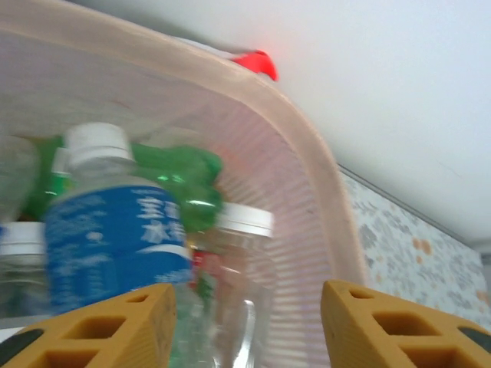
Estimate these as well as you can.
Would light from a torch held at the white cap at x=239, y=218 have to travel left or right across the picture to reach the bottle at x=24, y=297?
left
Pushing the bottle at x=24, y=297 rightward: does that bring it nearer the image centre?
yes
